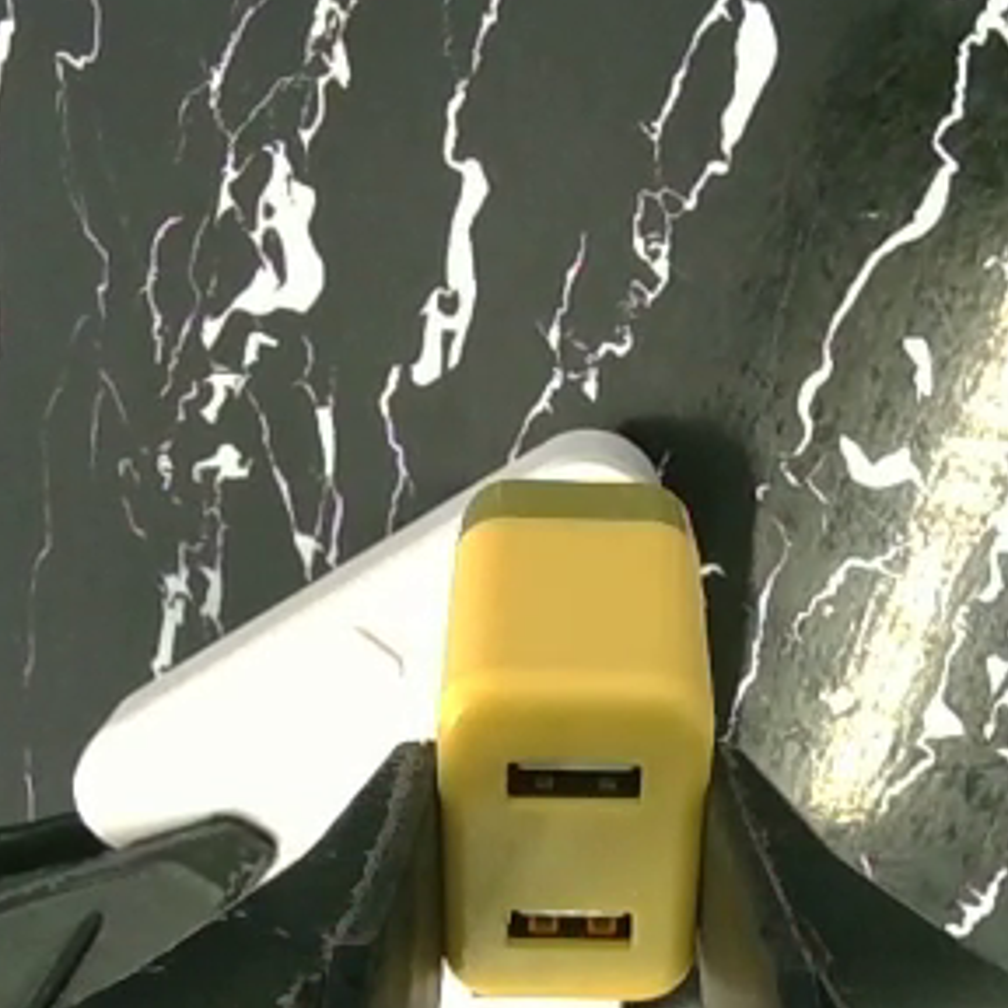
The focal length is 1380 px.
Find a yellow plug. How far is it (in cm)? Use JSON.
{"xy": [579, 694], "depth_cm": 12.5}
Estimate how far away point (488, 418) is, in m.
0.309
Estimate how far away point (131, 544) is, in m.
0.396
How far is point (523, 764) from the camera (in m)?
0.127
